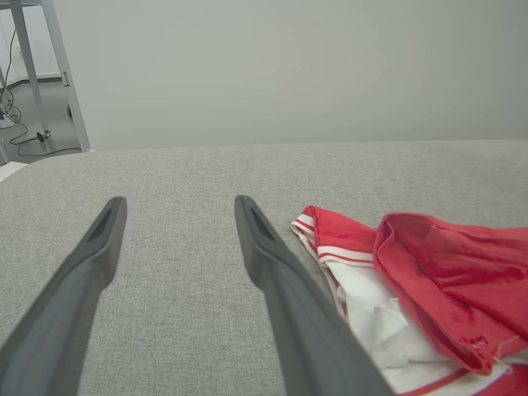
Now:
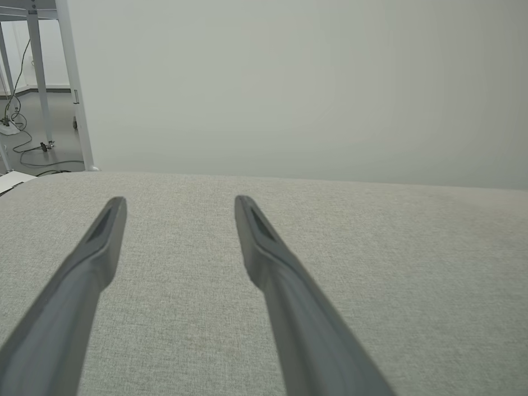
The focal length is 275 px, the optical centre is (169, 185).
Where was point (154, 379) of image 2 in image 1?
[159, 336]
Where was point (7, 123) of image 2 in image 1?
[1, 116]
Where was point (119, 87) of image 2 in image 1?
[109, 65]
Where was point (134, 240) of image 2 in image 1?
[133, 211]
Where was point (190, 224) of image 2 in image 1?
[188, 192]
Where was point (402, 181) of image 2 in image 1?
[402, 140]
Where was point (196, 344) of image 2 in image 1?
[199, 301]
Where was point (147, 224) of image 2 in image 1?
[145, 195]
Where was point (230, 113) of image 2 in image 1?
[224, 83]
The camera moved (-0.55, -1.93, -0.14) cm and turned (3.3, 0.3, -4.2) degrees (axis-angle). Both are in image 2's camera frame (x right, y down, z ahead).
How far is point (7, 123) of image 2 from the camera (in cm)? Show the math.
Match in image 1: (1, 116)
Lens distortion: small
With the camera's turn undone = (1, 116) rotated by (-3.3, -0.3, 4.2) degrees = (6, 120)
Shift in y = 120 - 123 = -3 px, too small to triangulate
Depth: about 199.0 cm
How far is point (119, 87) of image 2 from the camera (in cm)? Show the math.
Match in image 1: (109, 65)
Lens distortion: small
With the camera's turn undone = (109, 65) rotated by (-3.3, -0.3, 4.2) degrees = (117, 79)
Shift in y = 79 - 87 = -8 px, too small to triangulate
Depth: about 67.0 cm
